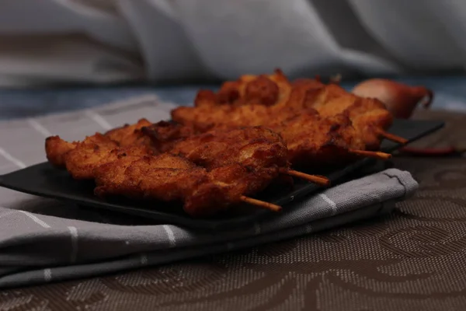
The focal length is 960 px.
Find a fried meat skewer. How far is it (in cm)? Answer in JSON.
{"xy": [165, 176], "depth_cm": 62.0}
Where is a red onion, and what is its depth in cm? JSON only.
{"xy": [395, 96], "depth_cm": 87.7}
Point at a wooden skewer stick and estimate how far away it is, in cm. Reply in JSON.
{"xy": [307, 176], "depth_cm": 63.8}
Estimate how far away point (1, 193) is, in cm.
72.3
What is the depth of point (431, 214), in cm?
68.4
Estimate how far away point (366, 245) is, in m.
0.63
